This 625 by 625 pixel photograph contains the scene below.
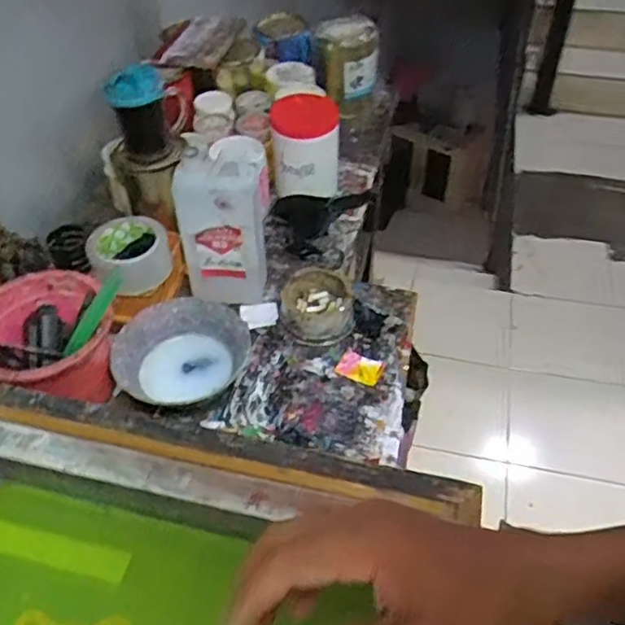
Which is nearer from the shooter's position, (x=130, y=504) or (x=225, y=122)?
(x=130, y=504)

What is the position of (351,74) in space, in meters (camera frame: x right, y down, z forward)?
(0.070, -0.423, 1.150)

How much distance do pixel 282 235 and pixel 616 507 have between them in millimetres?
1109

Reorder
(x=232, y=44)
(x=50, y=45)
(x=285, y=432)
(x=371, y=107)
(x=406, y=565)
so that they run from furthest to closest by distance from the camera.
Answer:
(x=371, y=107)
(x=232, y=44)
(x=50, y=45)
(x=285, y=432)
(x=406, y=565)

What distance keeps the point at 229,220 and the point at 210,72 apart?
1.308 ft

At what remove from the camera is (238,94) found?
1.095 meters

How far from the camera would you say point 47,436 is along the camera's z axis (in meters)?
0.513

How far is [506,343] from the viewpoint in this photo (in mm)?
1925

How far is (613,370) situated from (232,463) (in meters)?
1.595

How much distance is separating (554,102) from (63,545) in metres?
2.583

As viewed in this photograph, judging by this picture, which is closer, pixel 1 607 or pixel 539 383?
pixel 1 607

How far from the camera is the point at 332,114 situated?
3.240ft

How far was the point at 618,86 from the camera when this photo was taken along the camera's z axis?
251.9 cm

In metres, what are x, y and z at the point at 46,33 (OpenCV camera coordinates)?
(-0.388, -0.407, 0.945)

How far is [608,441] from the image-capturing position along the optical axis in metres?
1.753

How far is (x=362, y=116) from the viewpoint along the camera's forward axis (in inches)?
49.15

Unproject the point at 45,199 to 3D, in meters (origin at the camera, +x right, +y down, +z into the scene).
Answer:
(-0.438, -0.185, 1.064)

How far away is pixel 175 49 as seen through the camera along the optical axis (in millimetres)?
1072

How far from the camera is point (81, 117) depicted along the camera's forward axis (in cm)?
103.4

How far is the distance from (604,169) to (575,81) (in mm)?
356

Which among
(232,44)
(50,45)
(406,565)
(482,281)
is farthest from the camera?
(482,281)

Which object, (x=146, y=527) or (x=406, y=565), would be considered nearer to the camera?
(x=406, y=565)

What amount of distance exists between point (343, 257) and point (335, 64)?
15.93 inches
